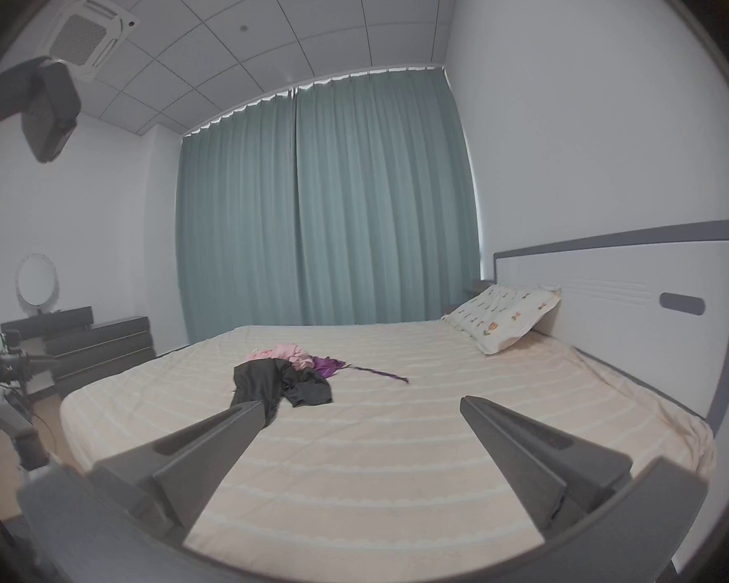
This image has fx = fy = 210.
**Question:** In terms of distance to the camera, which is greater: the surface at (211, 309) or the surface at (408, 266)?
**Answer:** surface at (211, 309)

**Question:** camera to the surface at (177, 175) distance pls
I need it in m. Leave out the unit.
**Answer:** 1.99

**Question:** Could you check if the surface at (224, 276) is closer to the camera than 1 m? Yes or no?
**Answer:** No.

**Question:** Which is further into the scene, the surface at (390, 226) or the surface at (528, 301)?
**Answer:** surface at (390, 226)

**Question:** How far is the surface at (283, 105) from where the picture was taken in m? Leave out the unit.
**Answer:** 1.79

